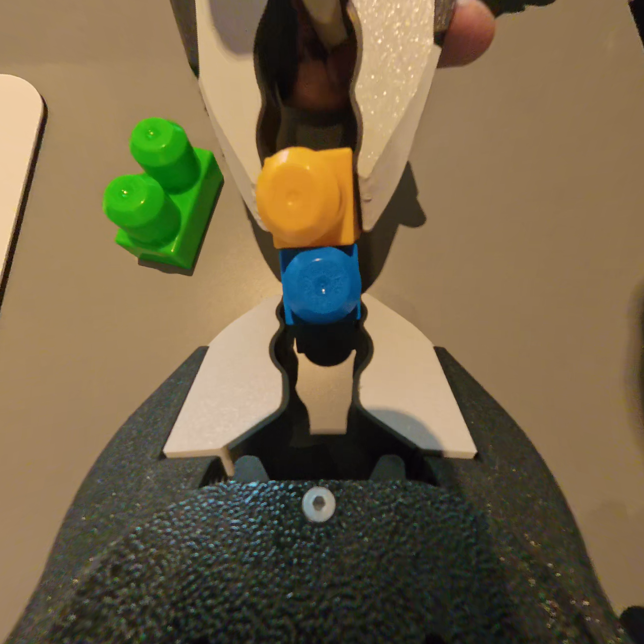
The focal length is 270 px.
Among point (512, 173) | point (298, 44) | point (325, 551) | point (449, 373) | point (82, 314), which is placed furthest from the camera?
point (512, 173)

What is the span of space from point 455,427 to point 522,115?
223 mm

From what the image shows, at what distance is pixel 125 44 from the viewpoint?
7.25 inches

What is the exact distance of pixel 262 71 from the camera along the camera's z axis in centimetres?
9.4

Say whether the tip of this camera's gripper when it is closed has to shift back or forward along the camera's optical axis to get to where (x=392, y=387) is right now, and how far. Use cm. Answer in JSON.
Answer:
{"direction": "back", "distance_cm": 6.6}

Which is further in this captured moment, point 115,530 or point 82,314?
point 82,314

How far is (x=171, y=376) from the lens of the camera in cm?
8.0

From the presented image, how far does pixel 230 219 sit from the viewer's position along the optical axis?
159 mm

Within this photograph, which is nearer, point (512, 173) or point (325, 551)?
point (325, 551)

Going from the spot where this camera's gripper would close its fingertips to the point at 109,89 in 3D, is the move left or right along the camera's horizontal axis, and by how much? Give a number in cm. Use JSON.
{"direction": "left", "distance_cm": 13.8}

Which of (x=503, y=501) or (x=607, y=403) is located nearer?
(x=503, y=501)

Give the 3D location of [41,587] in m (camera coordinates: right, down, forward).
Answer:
(-0.044, 0.042, 0.043)

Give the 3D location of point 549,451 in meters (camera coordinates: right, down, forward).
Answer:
(0.114, 0.065, 0.135)

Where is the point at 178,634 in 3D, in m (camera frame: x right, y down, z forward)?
(-0.019, 0.042, 0.036)

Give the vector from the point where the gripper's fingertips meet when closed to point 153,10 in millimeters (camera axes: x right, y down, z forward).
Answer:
(-119, -209, 49)

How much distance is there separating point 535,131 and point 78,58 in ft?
1.009

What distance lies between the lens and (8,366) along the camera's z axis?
0.451 feet

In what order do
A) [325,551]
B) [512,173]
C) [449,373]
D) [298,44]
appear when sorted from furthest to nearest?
[512,173] > [298,44] > [449,373] > [325,551]

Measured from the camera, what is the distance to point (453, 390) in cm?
7.6

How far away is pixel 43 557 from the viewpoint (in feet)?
0.394

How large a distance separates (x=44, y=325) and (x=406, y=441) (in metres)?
0.186

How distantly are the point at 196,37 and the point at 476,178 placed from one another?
0.159m

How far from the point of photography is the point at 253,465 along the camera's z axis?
5.8 centimetres

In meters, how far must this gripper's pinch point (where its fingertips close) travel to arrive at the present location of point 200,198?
0.085

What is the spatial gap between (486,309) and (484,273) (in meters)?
0.021

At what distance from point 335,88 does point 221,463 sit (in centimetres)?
17.2

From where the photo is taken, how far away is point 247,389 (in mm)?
76
